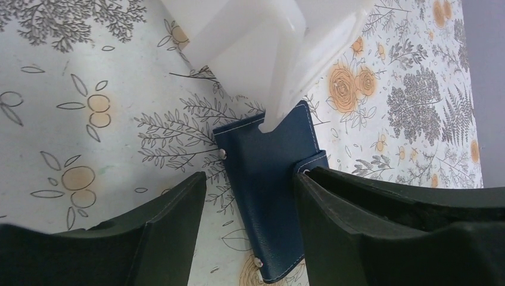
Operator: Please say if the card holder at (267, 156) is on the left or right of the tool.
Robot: right
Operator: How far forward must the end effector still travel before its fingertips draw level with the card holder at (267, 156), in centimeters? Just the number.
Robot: 1.7
